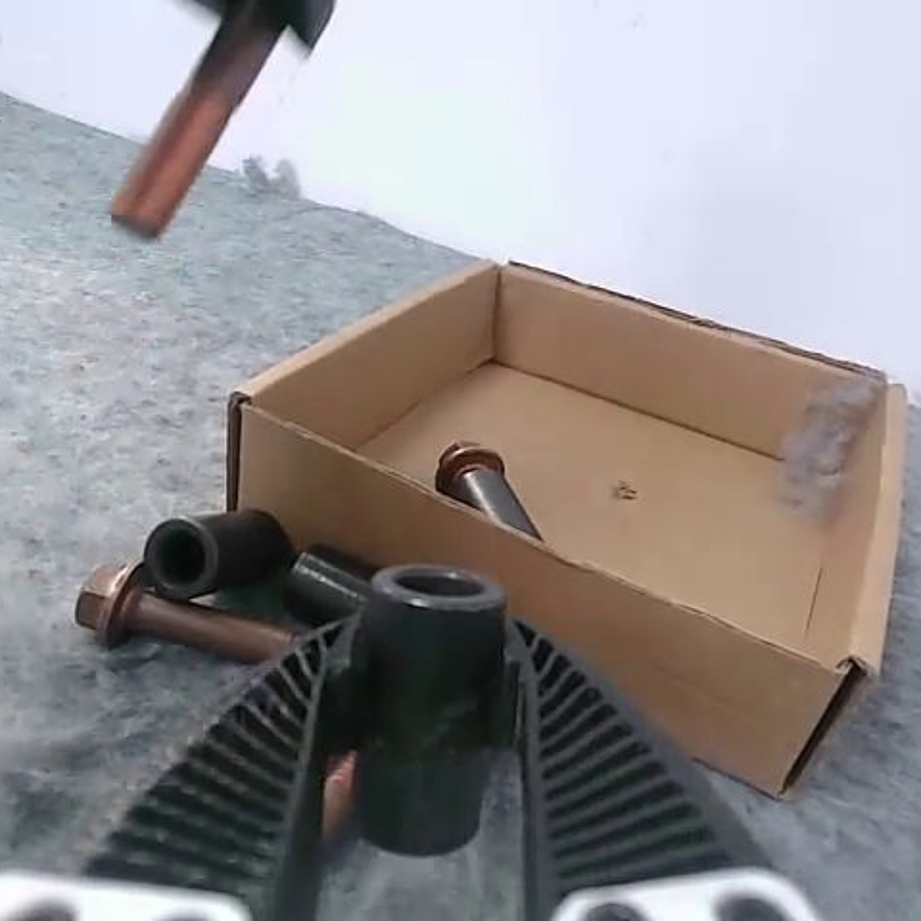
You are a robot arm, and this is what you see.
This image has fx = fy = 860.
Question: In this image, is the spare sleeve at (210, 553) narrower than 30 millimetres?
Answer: yep

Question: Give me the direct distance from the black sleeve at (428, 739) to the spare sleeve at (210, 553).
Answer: About 3.7 inches apart.

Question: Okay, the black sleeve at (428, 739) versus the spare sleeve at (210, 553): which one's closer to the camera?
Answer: Pretty sure it's the black sleeve.

